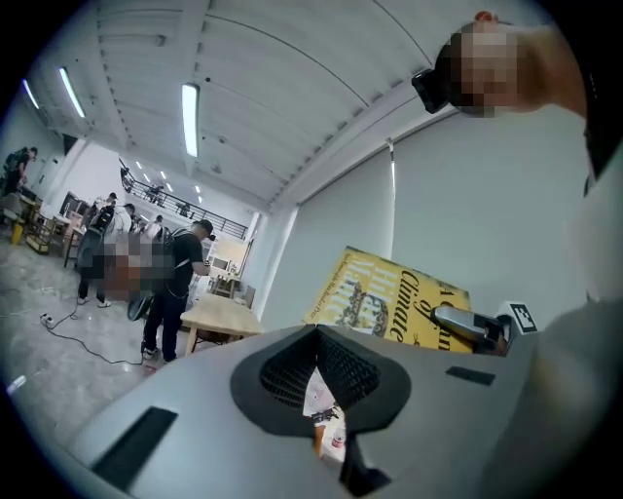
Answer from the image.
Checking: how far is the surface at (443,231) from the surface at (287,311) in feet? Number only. 5.0
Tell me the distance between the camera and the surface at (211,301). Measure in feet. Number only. 5.1
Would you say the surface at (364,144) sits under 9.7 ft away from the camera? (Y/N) Y.
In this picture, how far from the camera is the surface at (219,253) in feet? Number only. 14.6
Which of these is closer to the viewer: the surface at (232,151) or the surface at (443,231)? surface at (443,231)
